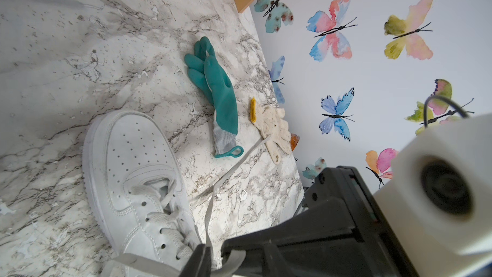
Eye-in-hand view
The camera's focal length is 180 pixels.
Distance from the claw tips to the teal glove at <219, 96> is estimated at 26.2 cm.
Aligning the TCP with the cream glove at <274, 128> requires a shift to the right.
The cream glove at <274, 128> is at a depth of 51.1 cm.
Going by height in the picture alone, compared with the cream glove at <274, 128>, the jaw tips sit lower.
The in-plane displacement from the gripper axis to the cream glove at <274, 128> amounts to 11.0 cm right and 9.3 cm down.
